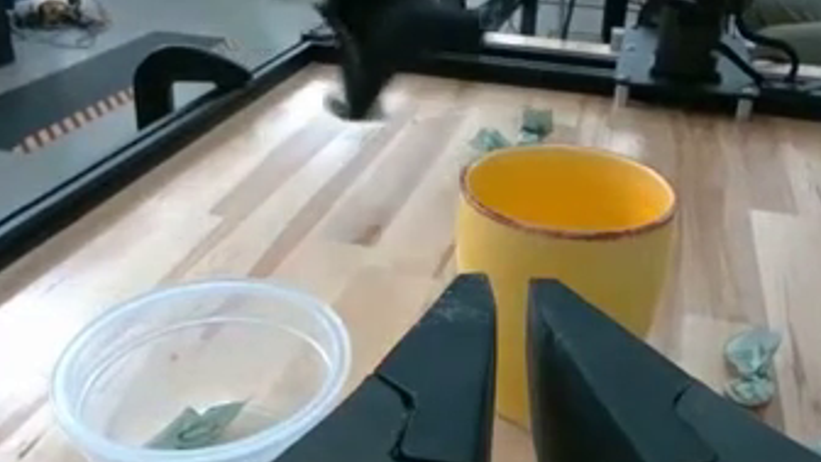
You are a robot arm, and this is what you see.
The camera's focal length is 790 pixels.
**Question for the scene: gripper goes 400 mm ahead in its facing direction — is the cup near x=568, y=209 still beyond it?**
no

**left or right for the cup near x=568, y=209**
right

